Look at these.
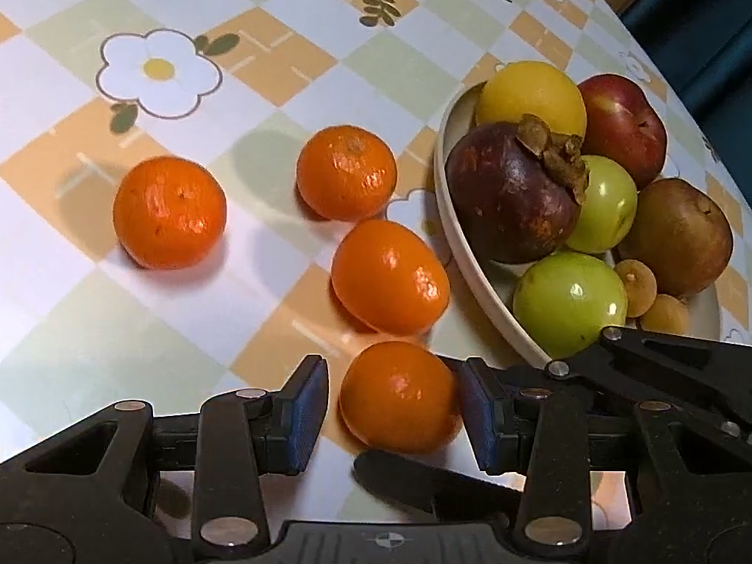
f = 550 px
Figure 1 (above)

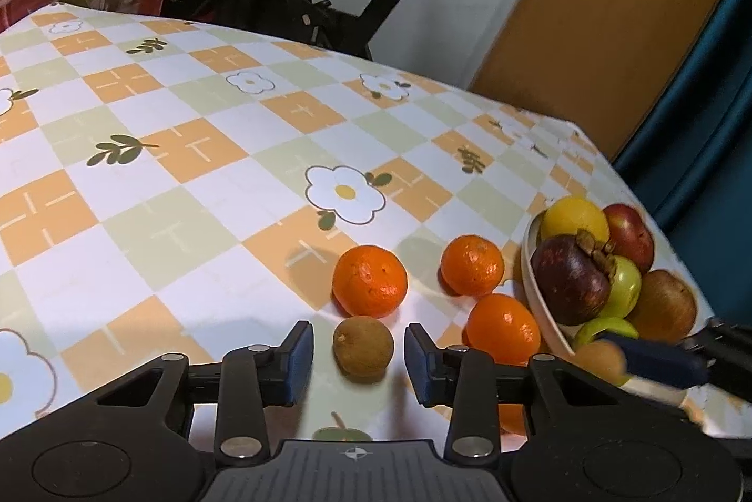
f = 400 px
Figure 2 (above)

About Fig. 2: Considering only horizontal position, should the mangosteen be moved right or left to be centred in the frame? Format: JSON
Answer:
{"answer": "left"}
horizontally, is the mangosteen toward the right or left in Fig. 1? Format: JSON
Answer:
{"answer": "right"}
